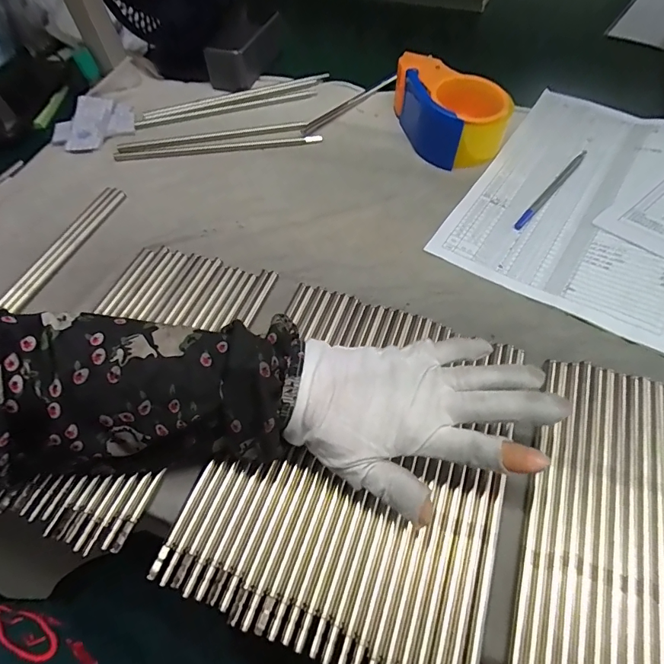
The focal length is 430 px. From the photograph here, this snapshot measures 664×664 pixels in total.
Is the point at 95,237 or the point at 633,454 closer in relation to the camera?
the point at 633,454

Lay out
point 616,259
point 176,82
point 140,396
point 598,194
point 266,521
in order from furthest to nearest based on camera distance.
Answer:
1. point 176,82
2. point 598,194
3. point 616,259
4. point 266,521
5. point 140,396

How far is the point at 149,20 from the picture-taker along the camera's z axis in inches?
23.31

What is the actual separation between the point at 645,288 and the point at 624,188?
0.423ft

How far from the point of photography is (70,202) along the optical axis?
47.3 centimetres

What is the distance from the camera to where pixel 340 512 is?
273 millimetres

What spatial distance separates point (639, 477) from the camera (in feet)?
0.91

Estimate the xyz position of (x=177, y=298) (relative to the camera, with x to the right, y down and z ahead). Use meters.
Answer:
(-0.139, -0.030, 0.383)

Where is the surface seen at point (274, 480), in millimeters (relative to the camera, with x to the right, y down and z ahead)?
(-38, 99, 285)

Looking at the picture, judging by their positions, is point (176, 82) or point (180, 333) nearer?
point (180, 333)

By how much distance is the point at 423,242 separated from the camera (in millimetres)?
405

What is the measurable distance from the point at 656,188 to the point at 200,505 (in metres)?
0.49

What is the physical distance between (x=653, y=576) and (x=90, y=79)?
806 mm

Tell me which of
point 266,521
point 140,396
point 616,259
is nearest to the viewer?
point 140,396

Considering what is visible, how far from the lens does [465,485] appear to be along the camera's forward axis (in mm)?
277

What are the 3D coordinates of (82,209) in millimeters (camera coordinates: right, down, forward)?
(-271, -133, 465)

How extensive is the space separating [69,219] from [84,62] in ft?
0.93

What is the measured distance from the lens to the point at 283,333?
263mm

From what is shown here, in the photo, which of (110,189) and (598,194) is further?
(110,189)

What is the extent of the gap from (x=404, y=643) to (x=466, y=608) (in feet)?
0.13

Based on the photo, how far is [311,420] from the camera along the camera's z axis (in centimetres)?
25.1

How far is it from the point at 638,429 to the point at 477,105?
13.60 inches

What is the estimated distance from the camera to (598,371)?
317 mm
